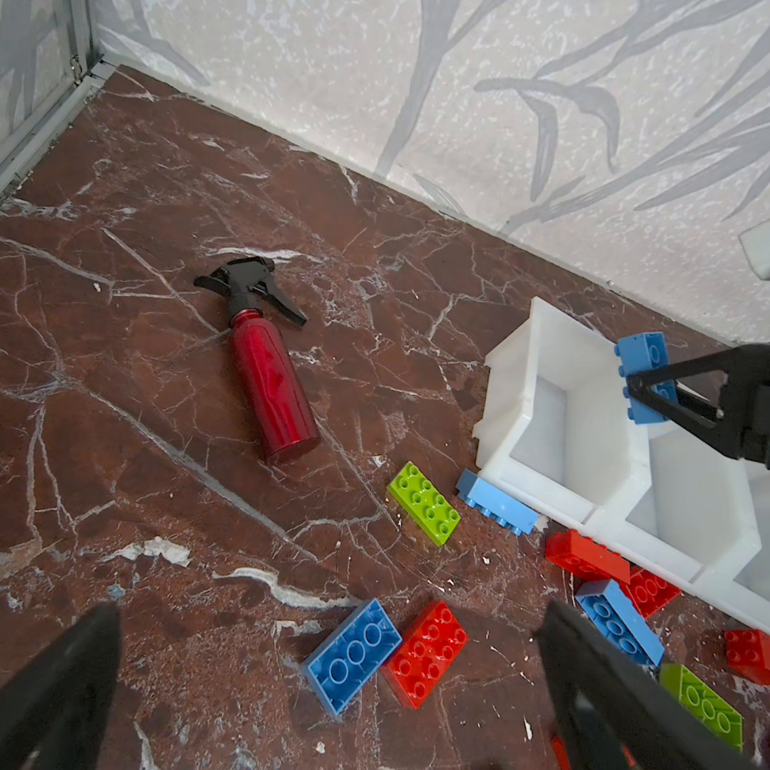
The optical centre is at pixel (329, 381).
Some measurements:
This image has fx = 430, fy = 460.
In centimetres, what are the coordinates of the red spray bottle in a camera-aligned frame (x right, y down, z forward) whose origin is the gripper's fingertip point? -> (-7.6, -13.5, 29.4)
